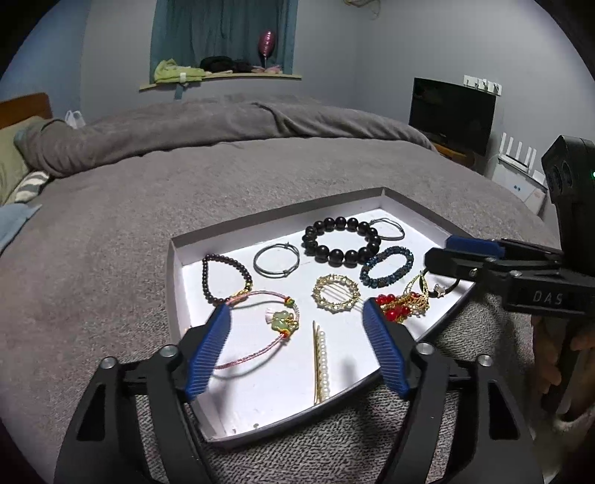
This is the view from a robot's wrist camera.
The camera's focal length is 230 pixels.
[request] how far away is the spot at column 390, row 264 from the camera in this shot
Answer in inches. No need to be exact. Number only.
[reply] 9
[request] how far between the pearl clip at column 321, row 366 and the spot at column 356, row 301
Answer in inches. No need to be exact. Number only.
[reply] 3
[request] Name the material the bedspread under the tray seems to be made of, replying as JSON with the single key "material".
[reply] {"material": "fabric"}
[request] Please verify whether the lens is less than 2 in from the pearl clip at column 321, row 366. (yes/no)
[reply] no
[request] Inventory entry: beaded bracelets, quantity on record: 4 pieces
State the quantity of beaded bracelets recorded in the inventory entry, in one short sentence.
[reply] The recorded quantity is 4 pieces.
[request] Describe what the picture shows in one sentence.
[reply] Black gripper jaws with blue pads reach over a shallow tray of bracelets and other jewelry on a grey-covered bed, with another gripper at the right and a television in the background.
